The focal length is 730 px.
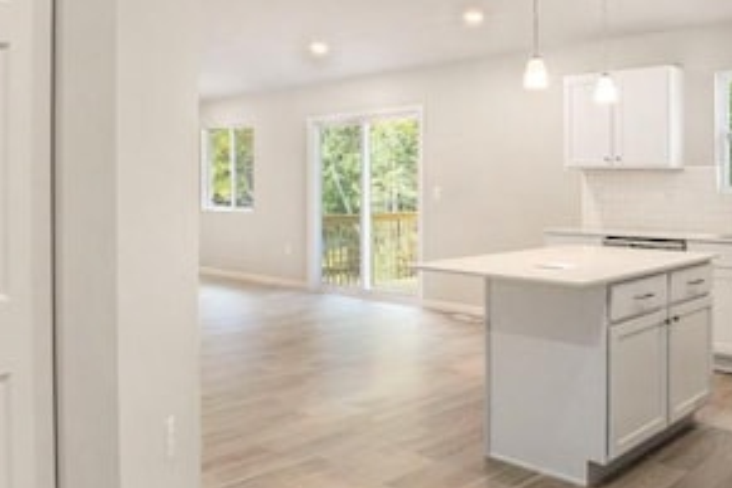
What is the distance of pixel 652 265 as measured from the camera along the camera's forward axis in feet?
11.2

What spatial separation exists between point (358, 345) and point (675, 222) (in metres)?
2.72

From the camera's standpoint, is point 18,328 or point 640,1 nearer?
point 18,328

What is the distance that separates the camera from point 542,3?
17.9 ft

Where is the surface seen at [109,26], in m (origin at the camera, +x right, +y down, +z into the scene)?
(-0.65, -0.55, 1.83)

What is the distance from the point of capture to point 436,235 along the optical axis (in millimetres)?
7707

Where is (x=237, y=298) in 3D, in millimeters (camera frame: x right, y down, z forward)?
(-1420, 576, 8279)

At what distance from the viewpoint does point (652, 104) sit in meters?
5.60

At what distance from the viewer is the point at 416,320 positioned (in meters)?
6.99

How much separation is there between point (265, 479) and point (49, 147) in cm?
197

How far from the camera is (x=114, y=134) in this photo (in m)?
1.87

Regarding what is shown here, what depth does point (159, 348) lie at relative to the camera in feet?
7.50

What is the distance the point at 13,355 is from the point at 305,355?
12.4 feet

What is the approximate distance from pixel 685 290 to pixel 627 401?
78 cm

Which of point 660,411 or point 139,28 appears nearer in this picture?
point 139,28

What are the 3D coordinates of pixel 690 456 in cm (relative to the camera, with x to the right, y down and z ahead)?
(154, 99, 352)

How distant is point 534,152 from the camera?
22.3ft

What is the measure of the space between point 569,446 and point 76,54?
2503 mm

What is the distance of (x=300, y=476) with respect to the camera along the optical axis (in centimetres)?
330

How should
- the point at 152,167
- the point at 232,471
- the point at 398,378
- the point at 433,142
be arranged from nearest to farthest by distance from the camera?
1. the point at 152,167
2. the point at 232,471
3. the point at 398,378
4. the point at 433,142

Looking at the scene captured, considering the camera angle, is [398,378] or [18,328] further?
[398,378]

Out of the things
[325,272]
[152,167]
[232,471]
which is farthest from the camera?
[325,272]

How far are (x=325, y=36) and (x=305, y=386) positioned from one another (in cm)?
341
